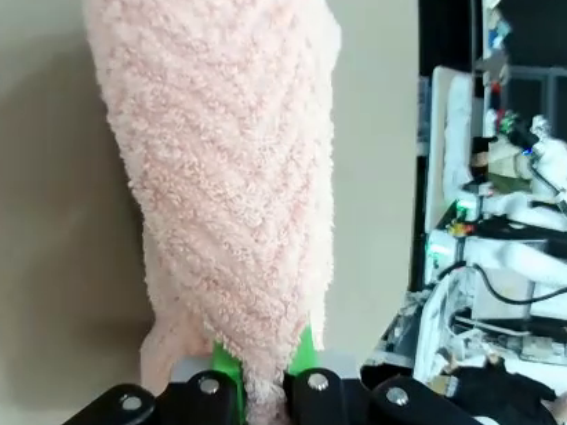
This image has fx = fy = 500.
> Estimate the camera's range to the point at (407,333).
A. 2066 mm B. 4508 mm
A
> Work out how far the point at (4,193) is from the camera's viewpoint.
A. 360 mm B. 101 mm C. 191 mm D. 53 mm
C
> Say the depth of the point at (250,358).
A. 60 mm B. 116 mm C. 224 mm
B
> How far does the camera sit from the point at (204,384)?
A. 57 mm B. 106 mm
B
> The point at (537,55) and the point at (11,384): which is further from the camera?
A. the point at (537,55) B. the point at (11,384)
A
